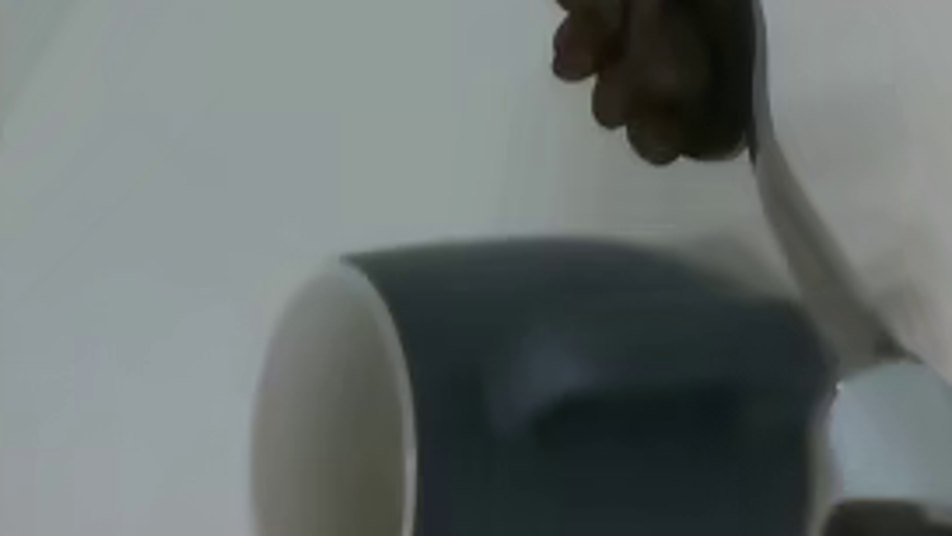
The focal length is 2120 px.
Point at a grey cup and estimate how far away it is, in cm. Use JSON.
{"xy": [533, 478], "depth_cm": 37.8}
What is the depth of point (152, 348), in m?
0.740
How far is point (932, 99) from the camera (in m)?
0.387
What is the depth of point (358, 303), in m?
0.409
